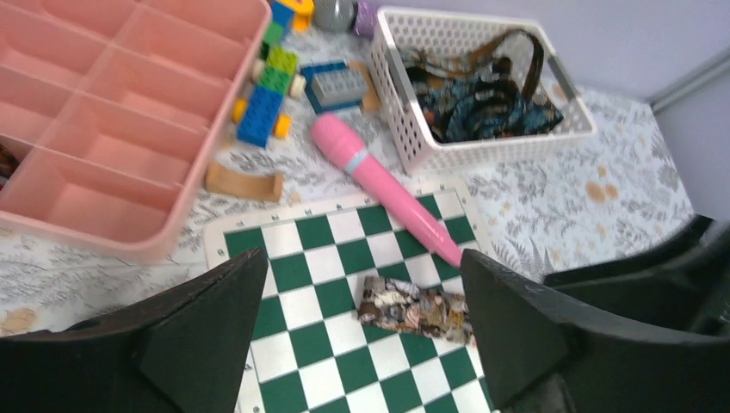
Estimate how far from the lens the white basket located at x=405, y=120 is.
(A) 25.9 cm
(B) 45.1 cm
B
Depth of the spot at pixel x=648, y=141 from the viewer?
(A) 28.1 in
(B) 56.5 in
A
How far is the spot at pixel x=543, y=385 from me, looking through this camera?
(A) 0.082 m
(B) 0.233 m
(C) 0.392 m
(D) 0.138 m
A
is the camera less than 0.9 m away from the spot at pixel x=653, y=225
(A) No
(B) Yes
B
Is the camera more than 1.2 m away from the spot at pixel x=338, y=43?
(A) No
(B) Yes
A
